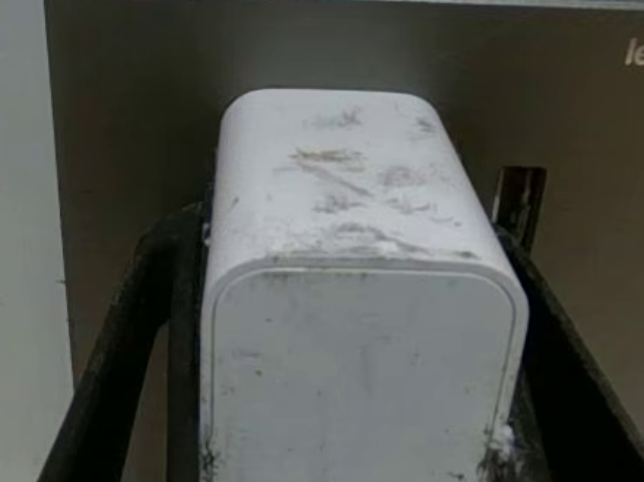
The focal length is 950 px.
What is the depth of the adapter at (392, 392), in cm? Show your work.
Real span ≈ 3.0 cm
Edge pixels: (201, 386), (513, 396)
Span in the image = √((513 − 201)² + (396 − 386)²) = 312 px
Depth = focal length × real span ÷ span in the image = 950 × 3.0 ÷ 312 = 9.1 cm
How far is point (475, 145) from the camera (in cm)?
12.3
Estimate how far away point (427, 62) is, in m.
0.119
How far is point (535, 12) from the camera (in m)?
0.115
